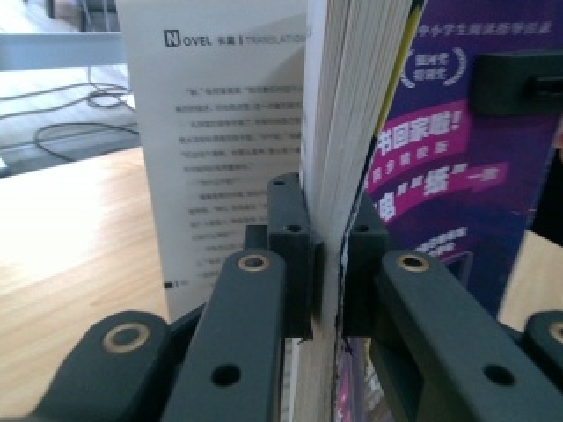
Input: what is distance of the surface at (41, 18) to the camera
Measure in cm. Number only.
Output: 224.2
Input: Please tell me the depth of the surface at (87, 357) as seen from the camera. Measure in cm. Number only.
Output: 5.6
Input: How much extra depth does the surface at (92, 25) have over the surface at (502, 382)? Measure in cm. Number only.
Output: 223.3
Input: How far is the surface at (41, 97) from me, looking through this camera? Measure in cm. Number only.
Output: 184.6
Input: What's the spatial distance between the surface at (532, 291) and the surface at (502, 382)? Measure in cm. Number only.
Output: 42.8
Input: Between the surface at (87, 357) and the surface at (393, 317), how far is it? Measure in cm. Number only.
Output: 5.1
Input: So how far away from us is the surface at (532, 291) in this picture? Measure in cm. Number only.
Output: 40.1
